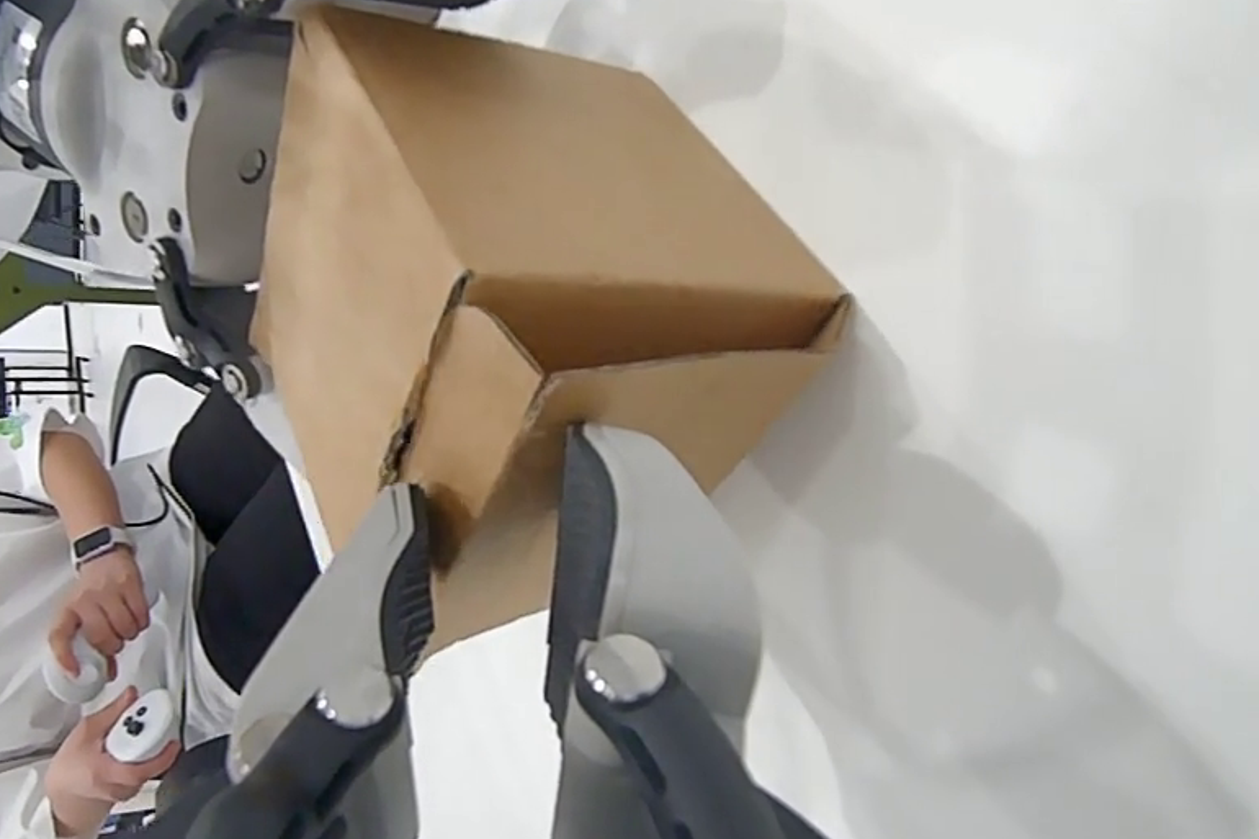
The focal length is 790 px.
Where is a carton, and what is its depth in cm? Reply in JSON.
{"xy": [542, 198], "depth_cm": 12.5}
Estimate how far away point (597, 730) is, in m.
0.084
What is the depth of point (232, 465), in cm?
85.5
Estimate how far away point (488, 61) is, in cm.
15.2
